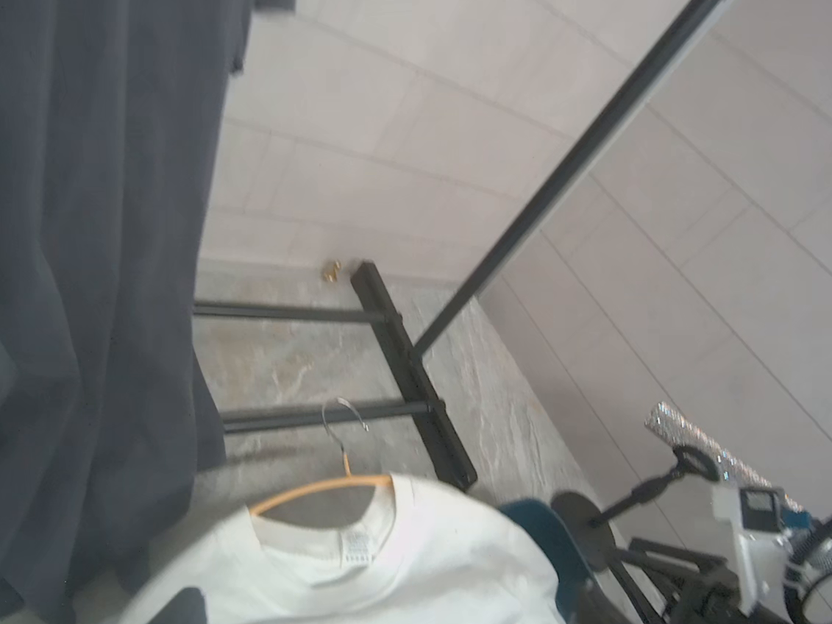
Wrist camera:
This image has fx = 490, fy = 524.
(1) Would moving the gripper 50 centimetres in its pointing direction leave it still before the white t-shirt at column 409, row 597? Answer in JSON.
Solution: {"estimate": false}
(2) From the wrist camera, does the white t-shirt show up left or right of the gripper? Answer in JSON.
Solution: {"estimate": "right"}
